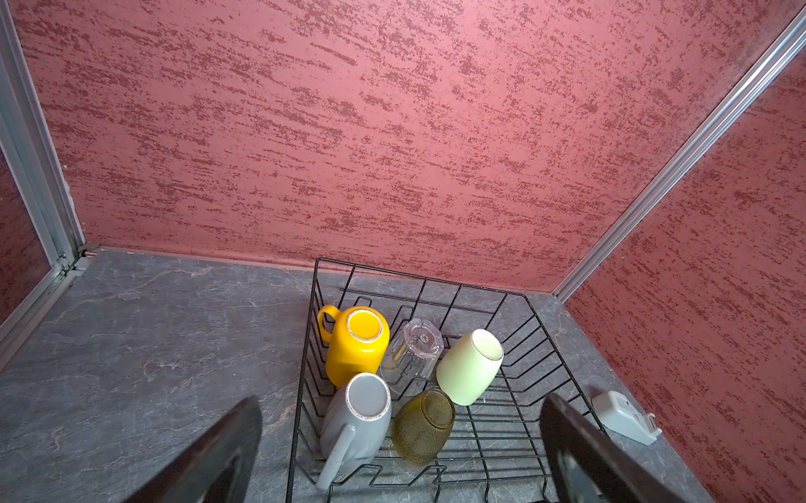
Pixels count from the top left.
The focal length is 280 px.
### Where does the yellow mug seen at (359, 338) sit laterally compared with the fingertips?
Left by 0.054 meters.

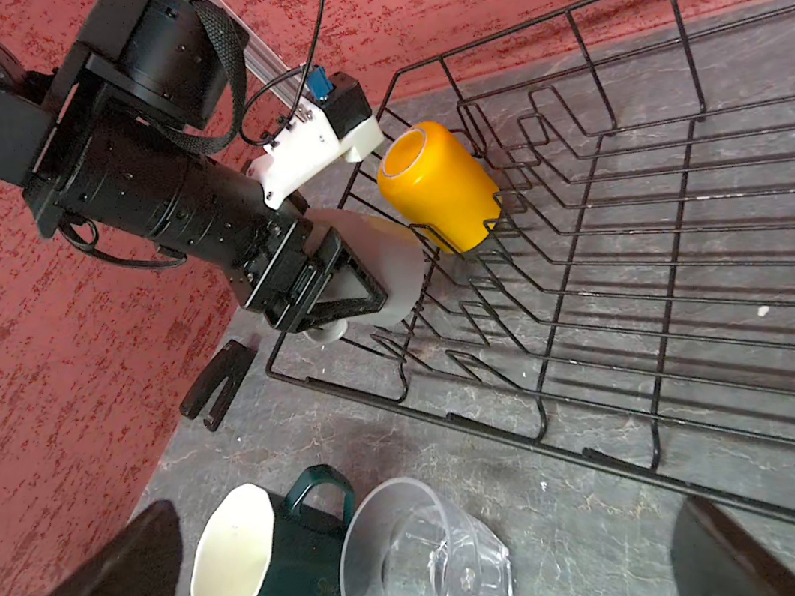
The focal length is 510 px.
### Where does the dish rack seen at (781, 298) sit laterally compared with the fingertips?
Right by 0.231 meters.

